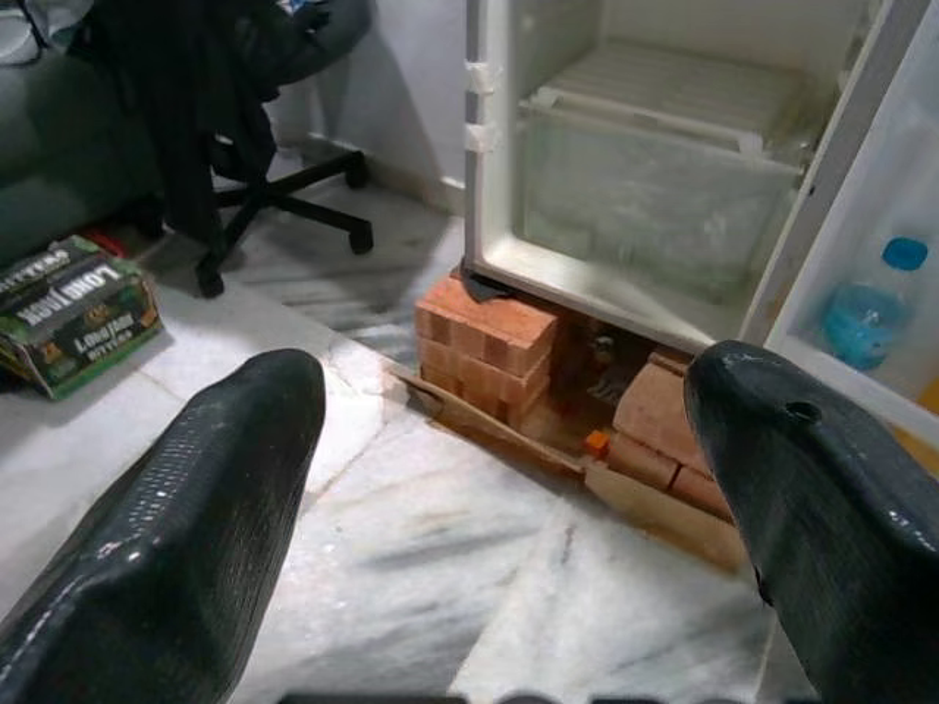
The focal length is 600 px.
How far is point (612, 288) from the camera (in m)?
0.85
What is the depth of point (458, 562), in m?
0.81
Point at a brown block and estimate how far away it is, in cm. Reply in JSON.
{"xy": [650, 414], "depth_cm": 76.7}
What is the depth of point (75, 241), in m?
1.06
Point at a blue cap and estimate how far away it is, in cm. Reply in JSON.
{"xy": [904, 253], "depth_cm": 48.8}
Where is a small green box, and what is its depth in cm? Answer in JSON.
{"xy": [77, 304], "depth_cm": 96.5}
